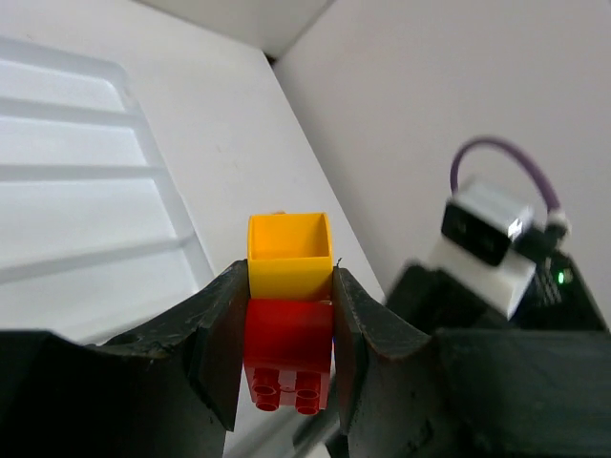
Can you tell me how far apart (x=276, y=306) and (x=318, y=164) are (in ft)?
2.415

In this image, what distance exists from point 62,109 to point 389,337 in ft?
1.615

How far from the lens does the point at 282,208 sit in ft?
2.219

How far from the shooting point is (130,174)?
462mm

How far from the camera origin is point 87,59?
0.478m

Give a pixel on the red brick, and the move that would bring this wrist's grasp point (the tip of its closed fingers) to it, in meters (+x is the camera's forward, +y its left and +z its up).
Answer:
[288,348], offset (-0.015, 0.000, -0.025)

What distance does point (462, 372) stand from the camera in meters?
0.034

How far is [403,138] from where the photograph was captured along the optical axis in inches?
30.91

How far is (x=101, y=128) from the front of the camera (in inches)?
18.64

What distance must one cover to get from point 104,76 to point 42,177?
0.199 m

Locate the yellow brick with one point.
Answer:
(289,257)

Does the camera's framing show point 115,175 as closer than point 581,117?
Yes

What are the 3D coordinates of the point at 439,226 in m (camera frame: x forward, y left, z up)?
(0.766, -0.274, 0.012)

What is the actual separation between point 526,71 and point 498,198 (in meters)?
0.572

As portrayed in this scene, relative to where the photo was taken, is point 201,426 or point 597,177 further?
point 597,177

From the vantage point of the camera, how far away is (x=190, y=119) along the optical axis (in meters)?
0.607

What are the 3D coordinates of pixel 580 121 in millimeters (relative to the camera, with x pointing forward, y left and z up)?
(607, -451, 182)

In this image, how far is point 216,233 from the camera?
0.538 m

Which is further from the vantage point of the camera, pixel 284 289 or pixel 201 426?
pixel 284 289
